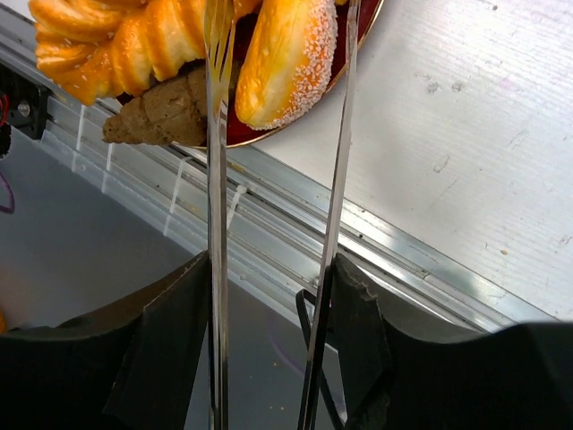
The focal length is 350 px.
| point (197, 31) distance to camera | 23.2 cm |
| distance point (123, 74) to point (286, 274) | 21.7 cm |
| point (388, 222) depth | 28.0 cm |
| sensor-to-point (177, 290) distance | 10.1 cm |
